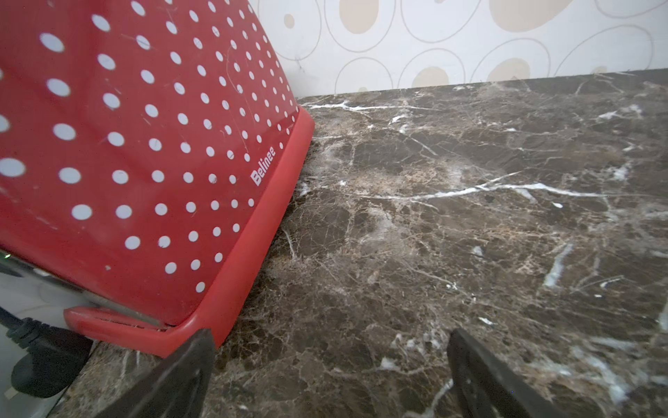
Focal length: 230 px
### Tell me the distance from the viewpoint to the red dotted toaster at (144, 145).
0.124 meters

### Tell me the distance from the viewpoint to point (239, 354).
0.167 meters

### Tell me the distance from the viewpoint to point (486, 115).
0.287 meters

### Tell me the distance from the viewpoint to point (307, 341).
0.164 meters

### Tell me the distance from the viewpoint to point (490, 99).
0.305 meters

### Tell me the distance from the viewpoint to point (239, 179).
0.180 meters

